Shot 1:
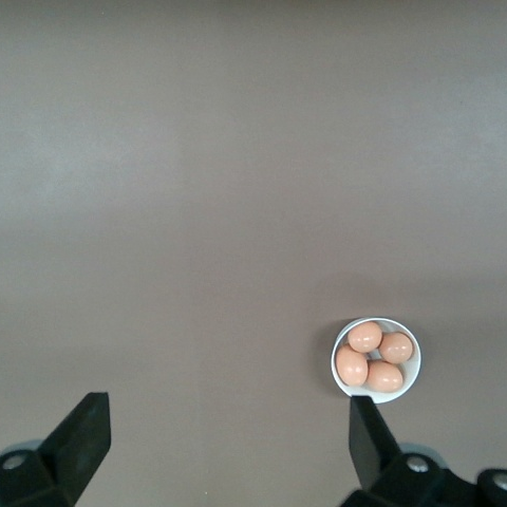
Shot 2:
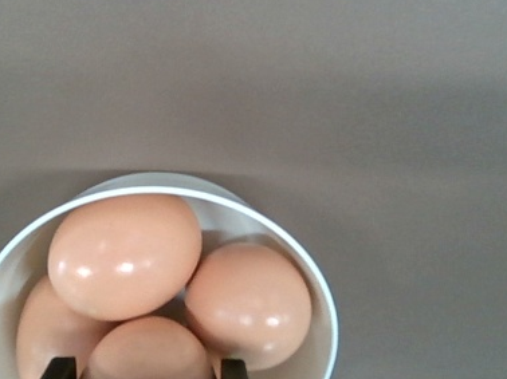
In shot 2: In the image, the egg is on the left.
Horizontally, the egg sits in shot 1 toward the right.
